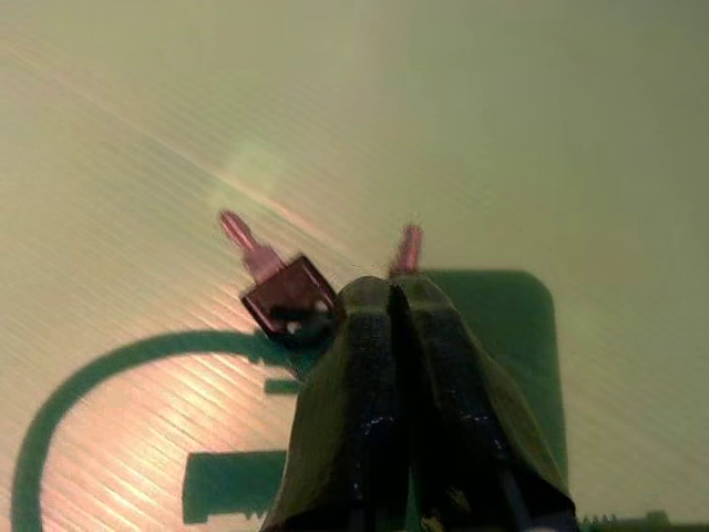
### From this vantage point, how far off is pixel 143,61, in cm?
about 13.6 cm

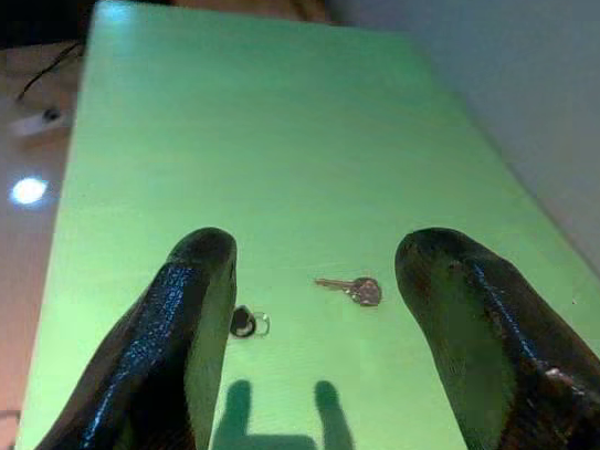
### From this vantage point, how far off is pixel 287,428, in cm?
about 28.1 cm

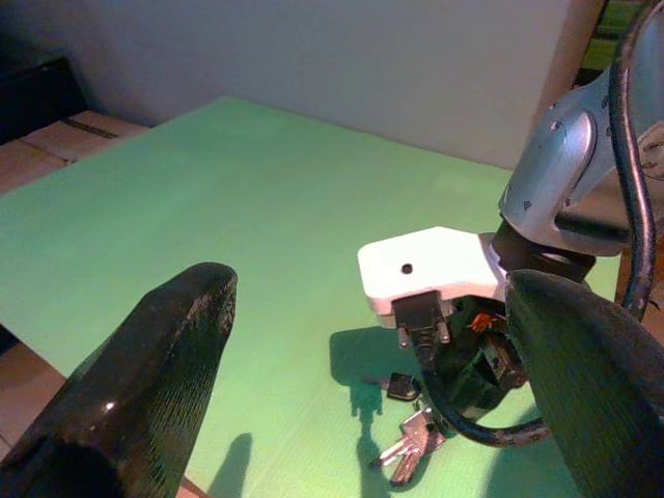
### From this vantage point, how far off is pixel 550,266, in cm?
about 19.5 cm

